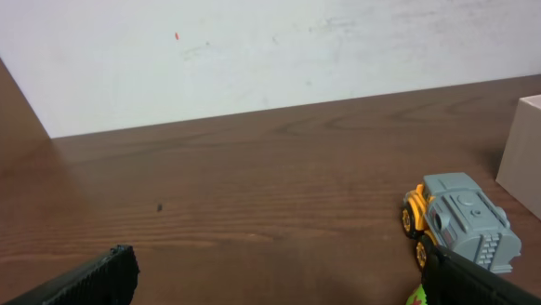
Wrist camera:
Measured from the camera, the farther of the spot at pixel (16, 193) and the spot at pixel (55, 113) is the spot at pixel (55, 113).
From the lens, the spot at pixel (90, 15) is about 52.2cm away.
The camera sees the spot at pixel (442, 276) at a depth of 8.6cm.
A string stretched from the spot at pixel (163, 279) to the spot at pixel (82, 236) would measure 14.8cm.
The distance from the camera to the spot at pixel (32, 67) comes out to 57.4cm.
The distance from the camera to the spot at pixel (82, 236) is 37.2cm.
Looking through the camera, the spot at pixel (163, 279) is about 29.8cm away.
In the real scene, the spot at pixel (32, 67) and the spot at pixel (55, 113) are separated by 9.6cm, point to point.
